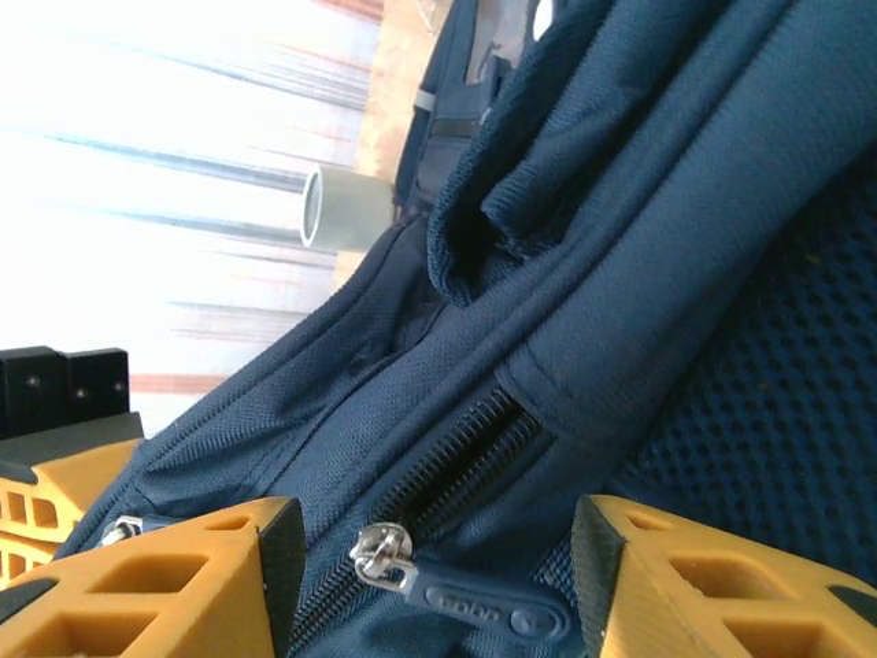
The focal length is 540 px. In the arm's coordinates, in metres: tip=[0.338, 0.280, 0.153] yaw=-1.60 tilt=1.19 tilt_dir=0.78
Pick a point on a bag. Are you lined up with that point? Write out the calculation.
Bag: at (488, 373)
Spot straight below the gripper: (524, 514)
Offset right in the image ≈ 0.003 m
Offset up in the image ≈ 0.026 m
Image right, in the arm's axes = (cos(yaw), sin(yaw)) = (cos(-1.60), sin(-1.60)) = (-0.029, -1.000)
Image up, in the arm's axes = (-sin(yaw), cos(yaw)) = (1.000, -0.029)
Move = offset right × image right + offset up × image up = 0.003 × (-0.029, -1.000) + 0.026 × (1.000, -0.029) = (0.026, -0.004) m
New position = tip + move = (0.338, 0.280) + (0.026, -0.004) = (0.364, 0.276) m
Distance to move = √(0.026² + (-0.004)²) = 0.026 m
Lined up (within 0.02 m)? 0.026 ≥ 0.02, so no
